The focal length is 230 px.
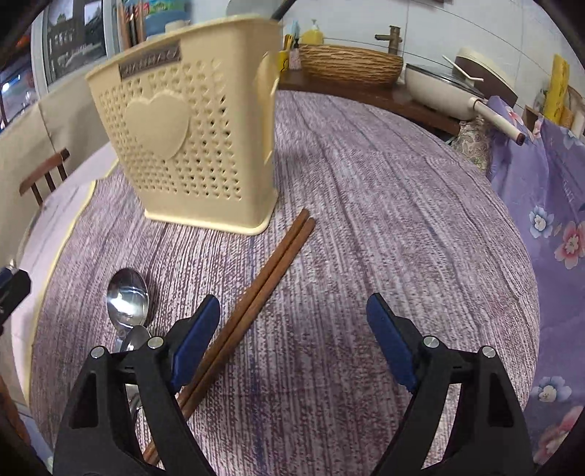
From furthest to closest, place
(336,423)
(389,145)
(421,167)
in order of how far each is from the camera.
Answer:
(389,145) > (421,167) > (336,423)

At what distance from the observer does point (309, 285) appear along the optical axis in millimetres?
151

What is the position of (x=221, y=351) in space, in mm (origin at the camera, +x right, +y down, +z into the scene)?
(-42, 68, 116)

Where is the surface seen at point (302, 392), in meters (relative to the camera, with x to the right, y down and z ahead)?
(0.005, 0.088, 0.104)

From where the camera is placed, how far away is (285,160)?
25.0 centimetres

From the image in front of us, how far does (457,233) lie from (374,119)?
0.952 feet

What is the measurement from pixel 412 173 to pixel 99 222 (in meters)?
0.383

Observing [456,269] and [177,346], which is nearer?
[177,346]

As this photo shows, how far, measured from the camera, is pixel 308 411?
0.318ft

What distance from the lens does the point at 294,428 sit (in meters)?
0.090

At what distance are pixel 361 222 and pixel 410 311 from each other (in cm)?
8.7

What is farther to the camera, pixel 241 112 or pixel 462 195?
pixel 462 195

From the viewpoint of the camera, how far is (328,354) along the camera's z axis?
0.393ft

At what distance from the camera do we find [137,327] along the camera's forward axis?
0.104 metres

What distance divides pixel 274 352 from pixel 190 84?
0.158 m

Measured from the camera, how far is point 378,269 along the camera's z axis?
15.9 cm

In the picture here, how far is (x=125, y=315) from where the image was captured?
0.112 metres

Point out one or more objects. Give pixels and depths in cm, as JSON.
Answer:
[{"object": "cream utensil holder", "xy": [190, 139], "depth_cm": 11.9}, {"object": "brown chopsticks", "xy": [263, 286], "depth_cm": 14.6}, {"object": "purple tablecloth", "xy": [384, 220], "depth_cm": 19.3}]
